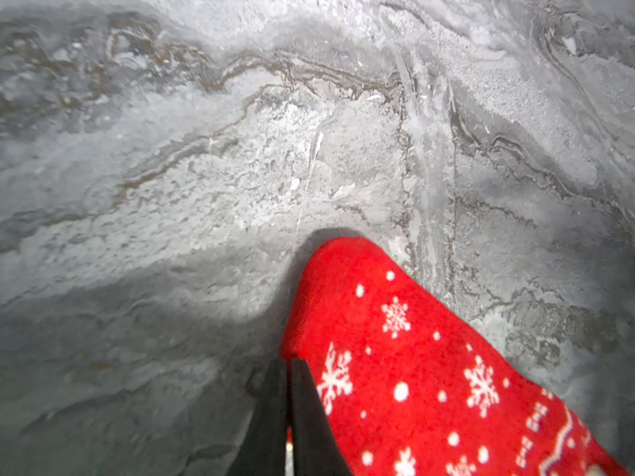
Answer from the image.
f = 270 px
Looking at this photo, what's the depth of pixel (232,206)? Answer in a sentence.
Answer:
It's roughly 11 cm from the lens.
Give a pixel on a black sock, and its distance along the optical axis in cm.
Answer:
I don't see any black sock in this image.
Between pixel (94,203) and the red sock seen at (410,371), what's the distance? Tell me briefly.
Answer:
Close to 14 cm.
